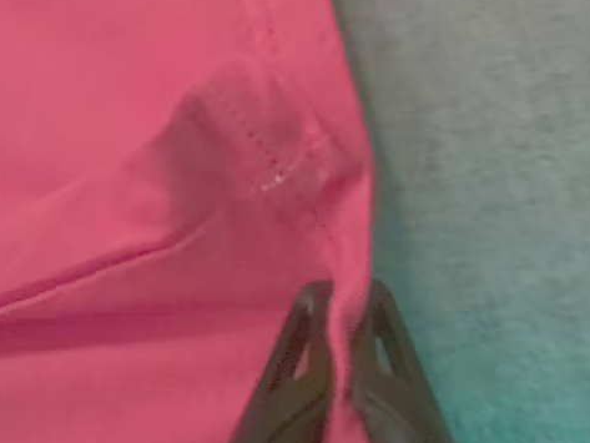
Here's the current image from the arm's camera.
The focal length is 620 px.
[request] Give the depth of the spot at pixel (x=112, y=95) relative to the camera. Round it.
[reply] ~15 cm
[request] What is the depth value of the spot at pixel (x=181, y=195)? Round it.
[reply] ~11 cm
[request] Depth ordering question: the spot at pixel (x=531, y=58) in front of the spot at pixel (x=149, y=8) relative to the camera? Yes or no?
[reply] yes
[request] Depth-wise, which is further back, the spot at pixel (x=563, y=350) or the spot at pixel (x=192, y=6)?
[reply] the spot at pixel (x=192, y=6)
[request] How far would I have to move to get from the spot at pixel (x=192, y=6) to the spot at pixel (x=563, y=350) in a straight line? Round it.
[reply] ~11 cm
